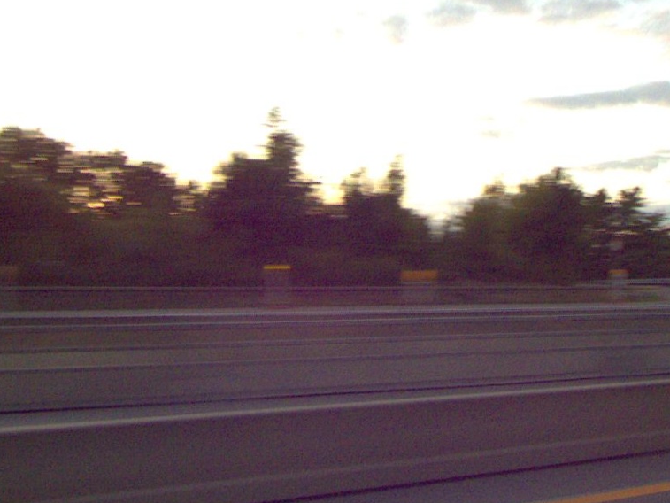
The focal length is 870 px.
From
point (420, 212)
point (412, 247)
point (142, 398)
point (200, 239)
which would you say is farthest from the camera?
point (420, 212)

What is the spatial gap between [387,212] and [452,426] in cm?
3810

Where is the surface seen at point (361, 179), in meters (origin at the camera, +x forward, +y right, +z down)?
(47.24, 1.45, -3.75)

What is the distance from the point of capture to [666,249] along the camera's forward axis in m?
67.0

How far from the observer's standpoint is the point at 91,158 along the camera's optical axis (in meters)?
57.0

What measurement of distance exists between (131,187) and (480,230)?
2419cm

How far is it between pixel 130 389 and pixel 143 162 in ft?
171

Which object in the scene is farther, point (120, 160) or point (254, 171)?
point (120, 160)

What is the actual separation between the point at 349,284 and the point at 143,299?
390 inches

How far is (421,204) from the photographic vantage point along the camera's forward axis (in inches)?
1901

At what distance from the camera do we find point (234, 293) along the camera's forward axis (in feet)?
105

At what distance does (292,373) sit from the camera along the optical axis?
32.6 feet

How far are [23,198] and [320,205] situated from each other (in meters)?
16.3

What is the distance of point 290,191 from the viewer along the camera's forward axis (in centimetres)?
3825

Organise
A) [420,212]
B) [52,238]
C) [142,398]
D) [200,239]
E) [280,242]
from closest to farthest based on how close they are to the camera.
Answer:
[142,398]
[52,238]
[200,239]
[280,242]
[420,212]

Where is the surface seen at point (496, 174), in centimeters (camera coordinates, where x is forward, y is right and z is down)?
(5780, 1068, -485)

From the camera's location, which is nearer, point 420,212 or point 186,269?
point 186,269

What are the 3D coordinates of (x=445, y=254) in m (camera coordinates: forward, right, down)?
(44.39, 5.66, 0.17)

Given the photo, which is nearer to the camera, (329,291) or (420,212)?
(329,291)

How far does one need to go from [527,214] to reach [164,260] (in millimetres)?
22525

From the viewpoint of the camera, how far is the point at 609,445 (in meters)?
6.66

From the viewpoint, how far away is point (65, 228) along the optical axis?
33.9m

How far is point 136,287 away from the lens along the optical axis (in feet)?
98.7
